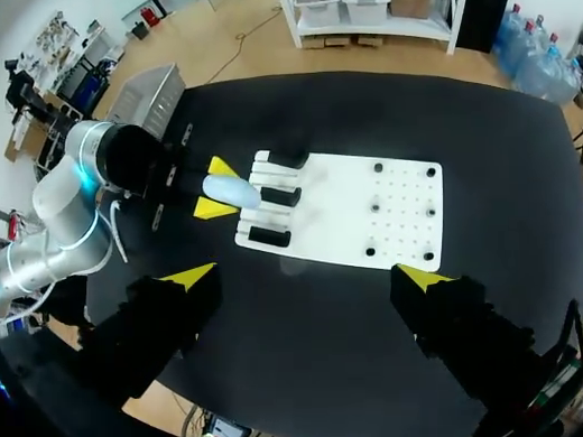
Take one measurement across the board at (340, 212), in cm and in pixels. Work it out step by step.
Real size ≈ 15.8 cm
Opposite edges: (336, 263), (345, 155)
Size in pixels = √((345 - 336)² + (263 - 155)²) = 108 px
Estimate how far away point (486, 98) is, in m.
0.351
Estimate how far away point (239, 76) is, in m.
1.587
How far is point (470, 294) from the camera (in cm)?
6.3
